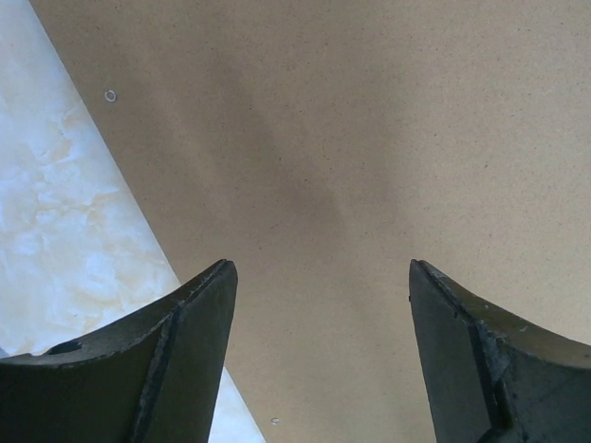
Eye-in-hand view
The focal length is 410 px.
is the gripper right of the brown backing board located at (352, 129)
Answer:
No
Where along the depth axis is the brown backing board, counting from the camera, in cm? Roughly is fine.
Answer:
18
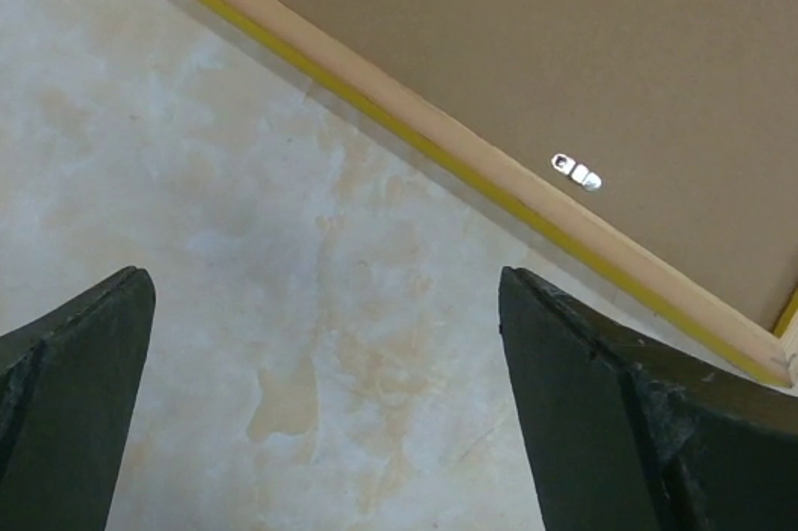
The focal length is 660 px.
is the gripper right of the plain brown backing board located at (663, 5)
Answer:
No
Where along the depth axis is the plain brown backing board, counting from the camera, in cm? Roughly is fine.
Answer:
31
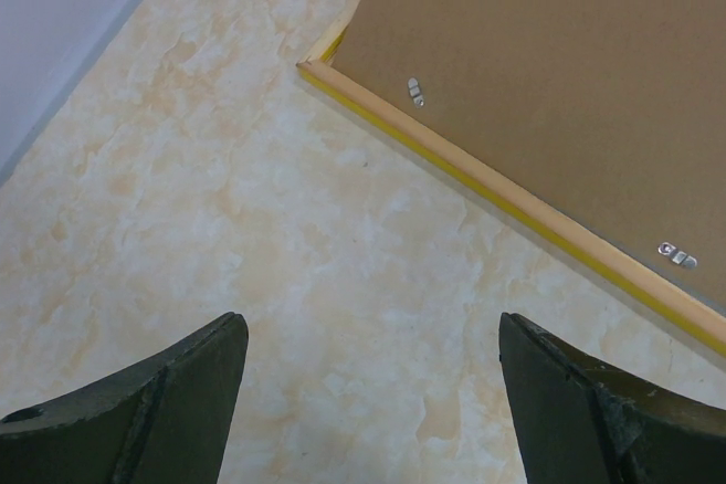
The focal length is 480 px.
is the gripper right of the brown backing board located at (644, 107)
Answer:
No
Where along the depth axis is the small metal clip located at (681, 259), counting from the camera, in cm? Roughly is fine.
Answer:
32
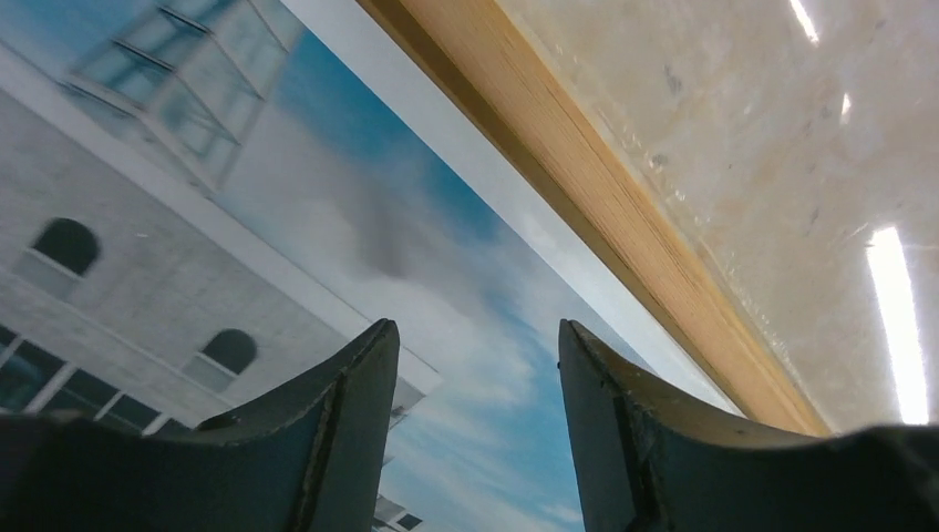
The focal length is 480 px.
is the gripper right of the pane located at (30, 366)
Answer:
Yes
Where along the depth axis is the pane located at (30, 366), counting from the camera, in cm? Roughly is fine.
Answer:
17
